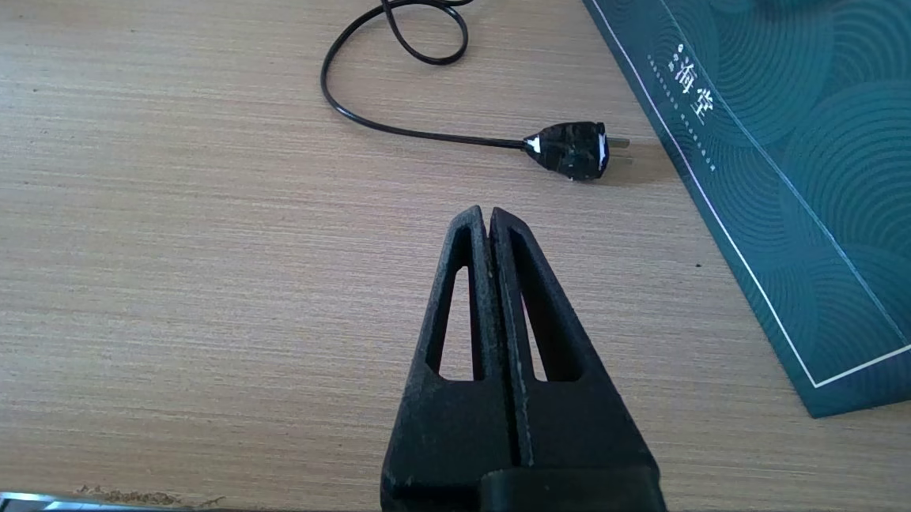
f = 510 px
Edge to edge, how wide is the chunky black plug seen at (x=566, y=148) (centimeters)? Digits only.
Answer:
2.8
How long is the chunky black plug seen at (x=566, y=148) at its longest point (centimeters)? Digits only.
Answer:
4.1
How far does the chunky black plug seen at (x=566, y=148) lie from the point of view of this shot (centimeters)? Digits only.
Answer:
26.4
